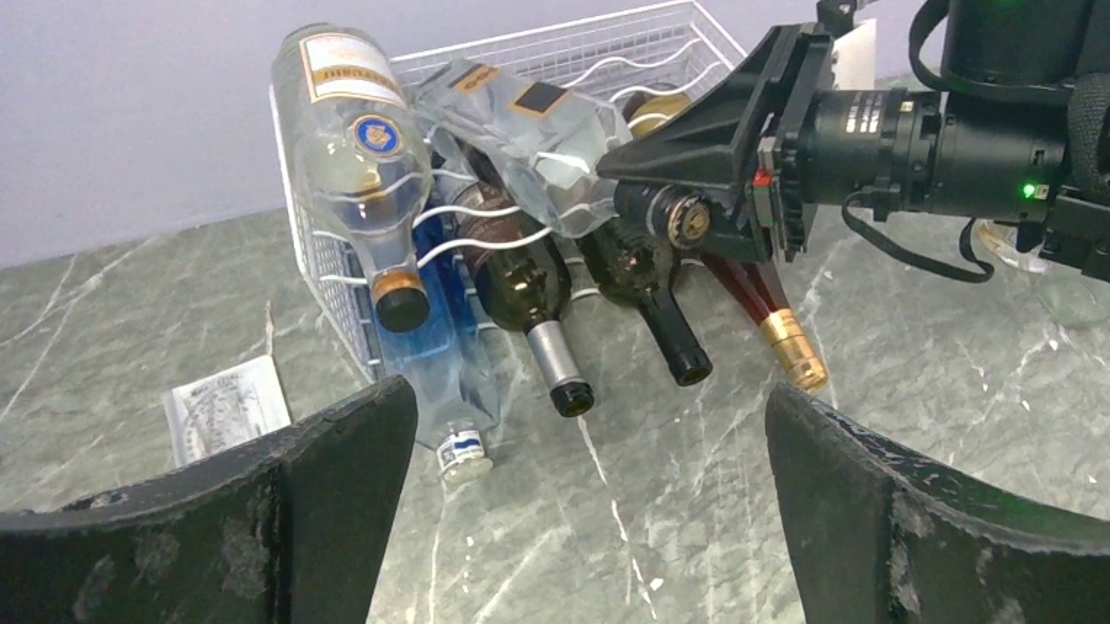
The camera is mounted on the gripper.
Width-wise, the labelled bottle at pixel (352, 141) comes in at 8.7 centimetres.
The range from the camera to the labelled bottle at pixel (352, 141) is 38.0 centimetres.
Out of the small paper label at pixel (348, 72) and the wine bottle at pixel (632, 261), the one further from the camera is the wine bottle.
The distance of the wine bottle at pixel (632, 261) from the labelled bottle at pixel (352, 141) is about 21.7 centimetres.
